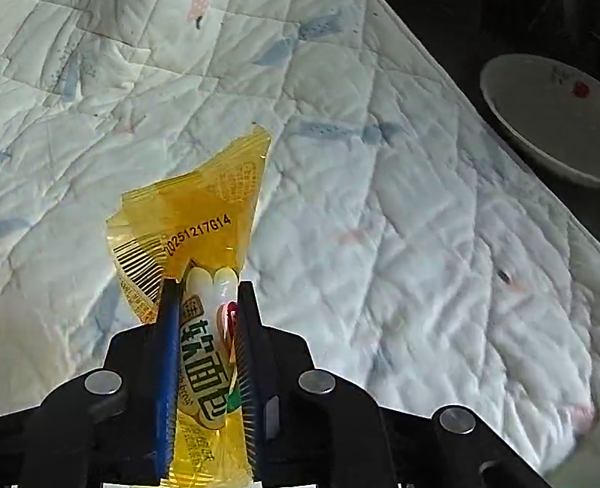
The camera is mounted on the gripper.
Hey, which is nearer the camera, the surface at [17, 428] or the surface at [328, 190]?
a. the surface at [328, 190]
b. the surface at [17, 428]
b

Hey, which is nearer the camera, the surface at [197, 193] or the surface at [442, 244]?
a. the surface at [197, 193]
b. the surface at [442, 244]
a

Hey, which is nearer the camera, the surface at [183, 81] or the surface at [345, 257]?
a. the surface at [183, 81]
b. the surface at [345, 257]
b

Determine the distance from the surface at [197, 193] to the surface at [388, 280].
a. 16.3 centimeters
b. 24.0 centimeters
c. 35.3 centimeters
a

the depth at the surface at [388, 280]?
a. 15.1 centimeters
b. 26.3 centimeters
b

